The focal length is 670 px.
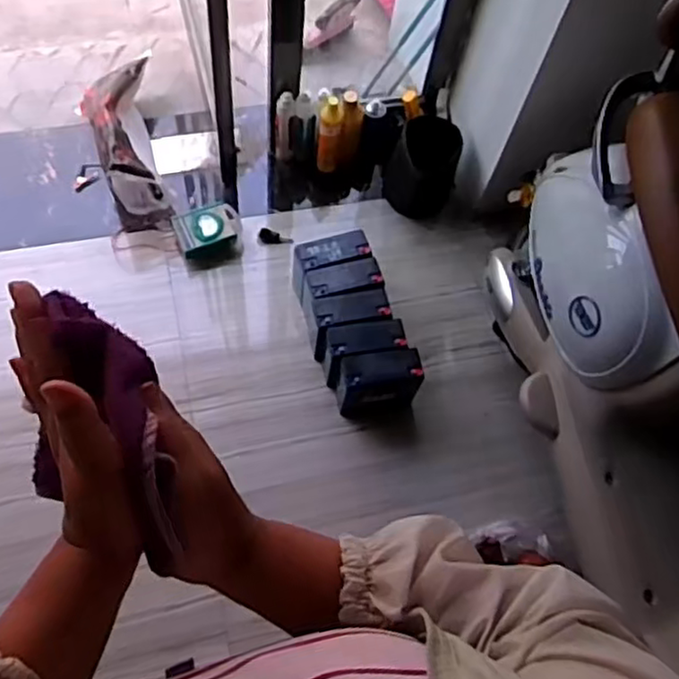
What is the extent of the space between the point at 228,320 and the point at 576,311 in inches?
57.53

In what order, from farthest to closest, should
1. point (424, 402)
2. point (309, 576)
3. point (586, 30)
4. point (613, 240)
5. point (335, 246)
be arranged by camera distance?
point (424, 402) → point (335, 246) → point (586, 30) → point (613, 240) → point (309, 576)

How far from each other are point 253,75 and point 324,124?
0.571 metres

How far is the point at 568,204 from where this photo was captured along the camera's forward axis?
4.248 feet

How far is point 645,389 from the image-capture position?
3.941 feet

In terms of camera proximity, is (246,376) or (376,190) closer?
(246,376)

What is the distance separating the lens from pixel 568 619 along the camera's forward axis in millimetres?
394

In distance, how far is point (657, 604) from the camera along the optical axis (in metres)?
1.173

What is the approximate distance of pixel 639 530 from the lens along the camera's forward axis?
1259 mm

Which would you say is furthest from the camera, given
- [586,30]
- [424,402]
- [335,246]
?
[424,402]

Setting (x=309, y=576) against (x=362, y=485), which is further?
(x=362, y=485)

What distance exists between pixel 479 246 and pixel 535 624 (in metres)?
1.500

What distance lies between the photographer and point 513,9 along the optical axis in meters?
1.467

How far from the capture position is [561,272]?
1298mm

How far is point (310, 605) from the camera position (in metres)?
0.407

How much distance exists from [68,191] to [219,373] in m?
0.640

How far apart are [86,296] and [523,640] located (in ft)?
5.083

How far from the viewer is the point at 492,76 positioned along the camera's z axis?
162.3 centimetres

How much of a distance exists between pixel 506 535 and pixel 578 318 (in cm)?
54.0

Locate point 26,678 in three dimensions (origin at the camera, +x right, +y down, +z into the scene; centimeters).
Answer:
(-16.2, 17.6, 34.7)

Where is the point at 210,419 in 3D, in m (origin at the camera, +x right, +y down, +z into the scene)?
(-0.315, 0.195, 1.630)

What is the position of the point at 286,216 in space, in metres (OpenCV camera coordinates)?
(-0.167, -0.385, 2.094)

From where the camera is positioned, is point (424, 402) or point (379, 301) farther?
point (424, 402)
